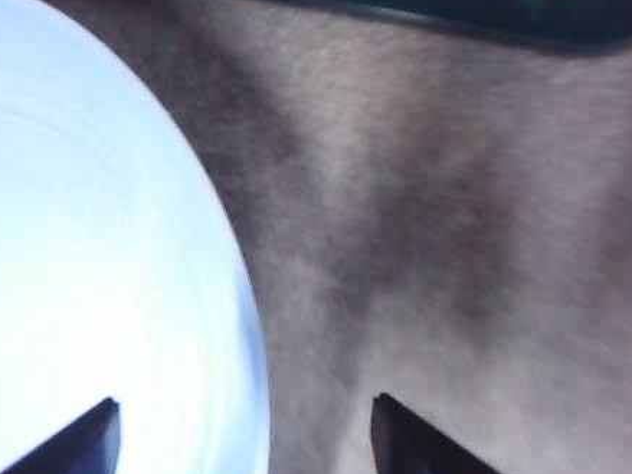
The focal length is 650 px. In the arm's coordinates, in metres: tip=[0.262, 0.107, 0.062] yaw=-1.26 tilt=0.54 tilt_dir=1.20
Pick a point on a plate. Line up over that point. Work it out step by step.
Plate: at (6, 248)
Going straight down, the gripper lands at: (308, 380)
Offset right in the image ≈ -0.087 m
Offset up in the image ≈ 0.029 m
Image right, in the arm's axes = (cos(yaw), sin(yaw)) = (cos(-1.26), sin(-1.26)) = (0.306, -0.952)
Image up, in the arm's axes = (-sin(yaw), cos(yaw)) = (0.952, 0.306)
Move = offset right × image right + offset up × image up = -0.087 × (0.306, -0.952) + 0.029 × (0.952, 0.306) = (0.001, 0.092) m
Goal = tip + move = (0.262, 0.107) + (0.001, 0.092) = (0.263, 0.199) m
Length of the move = √(0.001² + 0.092²) = 0.092 m
Lined up already (within 0.02 m)? 0.092 ≥ 0.02, so no
